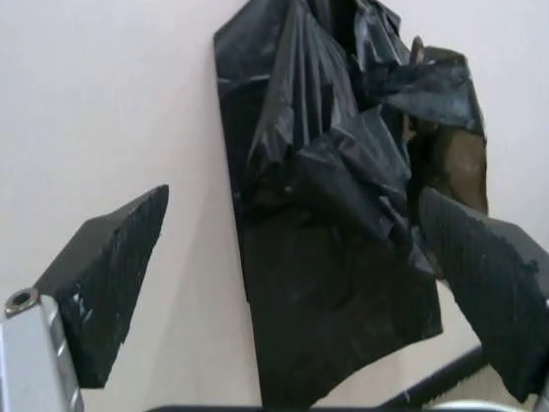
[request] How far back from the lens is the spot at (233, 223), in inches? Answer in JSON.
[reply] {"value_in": 19.4}
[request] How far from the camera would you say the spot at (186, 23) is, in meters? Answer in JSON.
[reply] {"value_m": 0.412}
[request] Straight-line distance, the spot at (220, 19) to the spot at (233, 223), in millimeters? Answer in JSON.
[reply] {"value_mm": 222}
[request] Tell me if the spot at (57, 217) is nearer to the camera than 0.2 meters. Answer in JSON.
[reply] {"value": false}
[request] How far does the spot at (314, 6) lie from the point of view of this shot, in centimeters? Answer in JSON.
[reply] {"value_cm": 42.6}
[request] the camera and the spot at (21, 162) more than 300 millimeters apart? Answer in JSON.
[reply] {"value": true}
